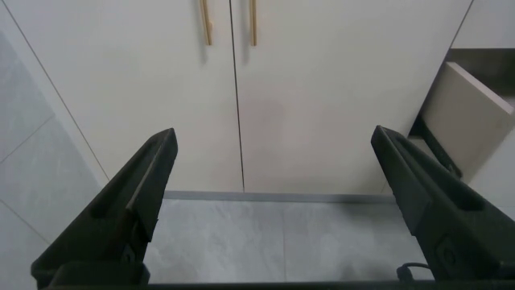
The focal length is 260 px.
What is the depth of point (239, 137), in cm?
60.5
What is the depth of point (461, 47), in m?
0.46
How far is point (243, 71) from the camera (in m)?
0.50
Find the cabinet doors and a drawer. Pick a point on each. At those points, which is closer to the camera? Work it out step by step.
Cabinet doors: pixel (323, 96), depth ~ 52.9 cm
Drawer: pixel (471, 113), depth ~ 43.3 cm
Comparison: 43.3 < 52.9
Closer to the camera: drawer
